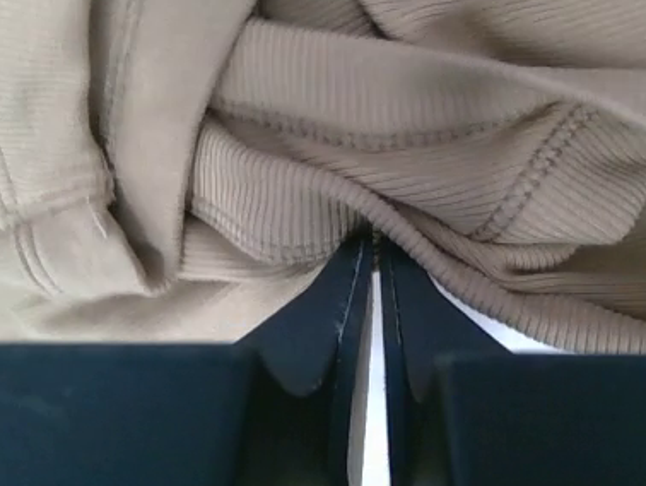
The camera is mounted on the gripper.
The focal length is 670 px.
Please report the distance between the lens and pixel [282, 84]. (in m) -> Approx. 0.127 m
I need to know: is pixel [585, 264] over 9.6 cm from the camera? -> Yes
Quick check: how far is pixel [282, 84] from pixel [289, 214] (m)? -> Approx. 0.026 m
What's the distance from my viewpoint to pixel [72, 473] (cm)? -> Approx. 3.4 cm
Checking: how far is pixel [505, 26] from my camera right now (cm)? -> Approx. 12.1 cm
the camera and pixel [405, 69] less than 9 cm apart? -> No
